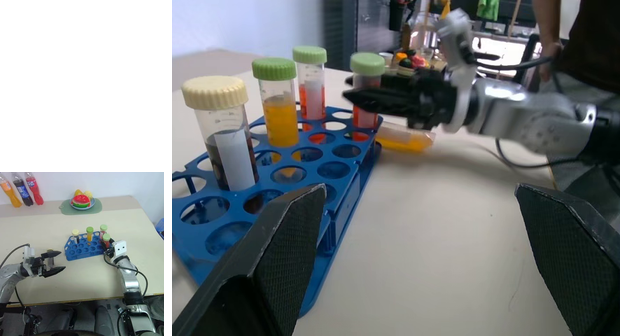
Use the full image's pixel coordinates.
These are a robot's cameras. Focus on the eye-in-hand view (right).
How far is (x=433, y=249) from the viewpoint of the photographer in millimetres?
233

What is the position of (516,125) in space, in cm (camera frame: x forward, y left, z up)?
(29.8, -12.9, 4.7)

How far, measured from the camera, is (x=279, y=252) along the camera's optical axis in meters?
0.07

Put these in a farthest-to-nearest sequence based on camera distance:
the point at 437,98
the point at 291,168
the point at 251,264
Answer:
the point at 437,98, the point at 291,168, the point at 251,264

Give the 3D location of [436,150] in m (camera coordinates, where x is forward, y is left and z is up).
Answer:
(0.381, -0.054, 0.025)

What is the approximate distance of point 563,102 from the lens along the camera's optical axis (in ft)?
0.94

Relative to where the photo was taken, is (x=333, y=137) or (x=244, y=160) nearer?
(x=244, y=160)

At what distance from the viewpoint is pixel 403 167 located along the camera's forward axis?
334 millimetres

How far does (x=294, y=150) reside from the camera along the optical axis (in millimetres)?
262

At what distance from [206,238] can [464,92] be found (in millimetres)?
254

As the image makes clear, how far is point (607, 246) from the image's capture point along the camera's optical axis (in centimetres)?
6.0

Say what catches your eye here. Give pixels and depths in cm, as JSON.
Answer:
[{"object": "orange-filled tube", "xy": [407, 138], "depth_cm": 36.6}]

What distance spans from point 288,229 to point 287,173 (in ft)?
0.60

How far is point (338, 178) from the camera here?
22.8 centimetres

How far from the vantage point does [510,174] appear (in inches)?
13.62

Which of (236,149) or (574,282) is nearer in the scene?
(574,282)

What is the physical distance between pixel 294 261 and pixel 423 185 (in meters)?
0.24

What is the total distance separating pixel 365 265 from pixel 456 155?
0.21 meters
